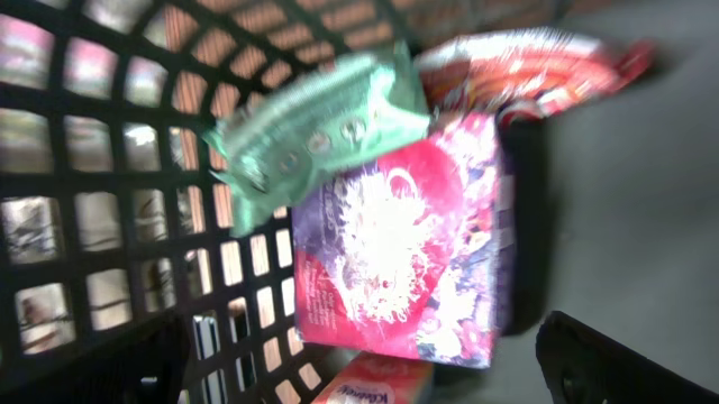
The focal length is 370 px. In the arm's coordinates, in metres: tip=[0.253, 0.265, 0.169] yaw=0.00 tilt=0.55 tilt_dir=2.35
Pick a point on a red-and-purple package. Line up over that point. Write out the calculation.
Red-and-purple package: pixel (398, 226)
Where the gripper would land: (435, 256)
Error right in the image ≈ -0.020 m
Error up in the image ≈ 0.014 m
Image right, in the arm's axes = (cos(yaw), sin(yaw)) = (cos(0.00), sin(0.00)) = (1.000, 0.000)
Image up, in the arm's axes = (-sin(yaw), cos(yaw)) = (0.000, 1.000)
Move = error right * image right + error up * image up = -0.020 * (1.000, 0.000) + 0.014 * (0.000, 1.000) = (-0.020, 0.014) m
Target = tip + move = (0.253, 0.265) + (-0.020, 0.014) = (0.233, 0.279) m
Distance to move = sqrt((-0.020)^2 + 0.014^2) = 0.024 m
Lined up to begin with (within 0.02 m)? 0.024 >= 0.02, so no
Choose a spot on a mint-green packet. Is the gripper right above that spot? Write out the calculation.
Mint-green packet: pixel (348, 113)
Where the gripper would land: (435, 256)
Error right in the image ≈ -0.042 m
Error up in the image ≈ 0.070 m
Image right, in the arm's axes = (cos(yaw), sin(yaw)) = (cos(0.00), sin(0.00)) = (1.000, 0.000)
Image up, in the arm's axes = (-sin(yaw), cos(yaw)) = (0.000, 1.000)
Move = error right * image right + error up * image up = -0.042 * (1.000, 0.000) + 0.070 * (0.000, 1.000) = (-0.042, 0.070) m
Target = tip + move = (0.253, 0.265) + (-0.042, 0.070) = (0.211, 0.335) m
Distance to move = sqrt((-0.042)^2 + 0.070^2) = 0.082 m
Lined up (within 0.02 m)? 0.082 >= 0.02, so no
